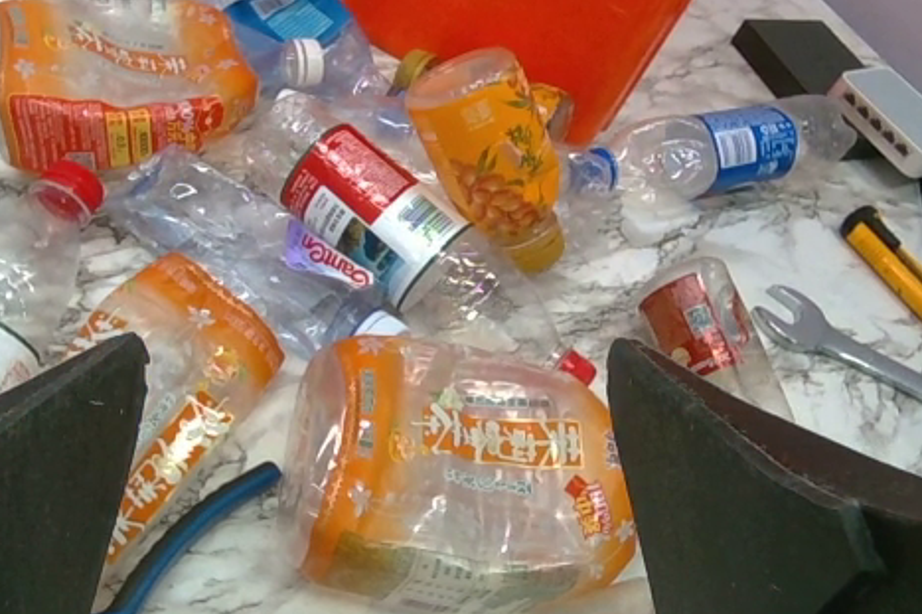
From the camera's view, which side of the crushed orange-label bottle at column 464, row 466 should I push, left or right, to slide it toward the red-label bottle at column 711, row 330?
Answer: left
From the camera's view, which way would the red-label bottle at column 711, row 330 have to be slid to move it away from the gripper, right or left?
Answer: right
Going from the bottom of the image toward the top, which do you get to later: the red-label bottle at column 711, row 330 or the crushed orange-label bottle at column 464, row 466?
Answer: the red-label bottle
